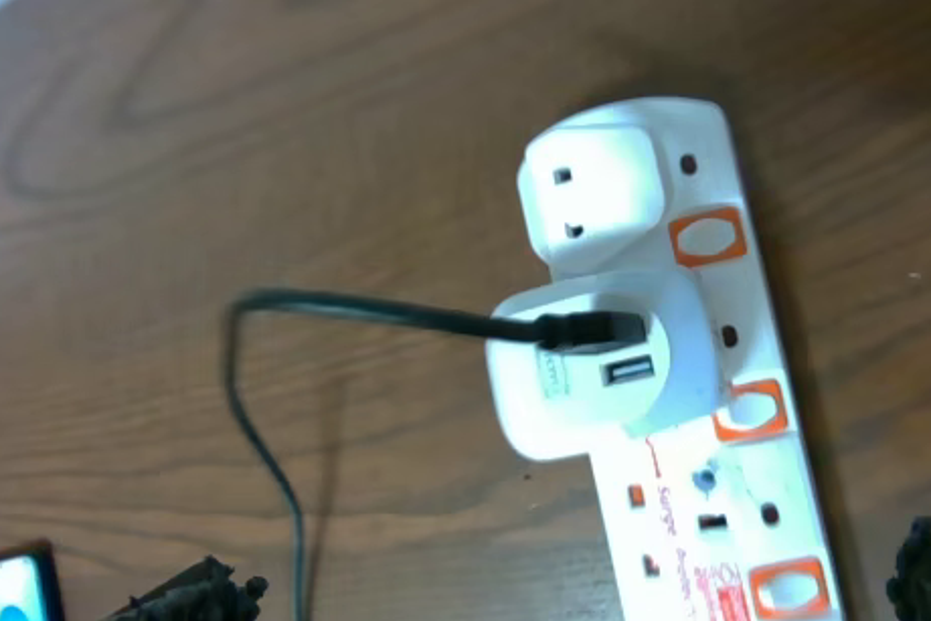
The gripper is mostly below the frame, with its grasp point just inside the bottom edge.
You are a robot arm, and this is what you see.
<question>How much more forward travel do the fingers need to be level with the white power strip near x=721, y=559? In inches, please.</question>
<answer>~3.3in.</answer>
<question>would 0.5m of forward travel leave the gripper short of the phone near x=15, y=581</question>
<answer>No.</answer>
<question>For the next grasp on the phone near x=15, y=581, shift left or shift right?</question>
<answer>Left.</answer>
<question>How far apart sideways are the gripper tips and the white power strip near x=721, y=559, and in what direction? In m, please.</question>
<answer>Right: 0.054m.</answer>
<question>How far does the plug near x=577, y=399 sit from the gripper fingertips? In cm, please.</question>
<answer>~9.2cm.</answer>
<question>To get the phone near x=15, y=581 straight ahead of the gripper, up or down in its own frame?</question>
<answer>Down.</answer>
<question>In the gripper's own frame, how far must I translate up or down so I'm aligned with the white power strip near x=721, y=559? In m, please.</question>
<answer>Down: 0.067m.</answer>
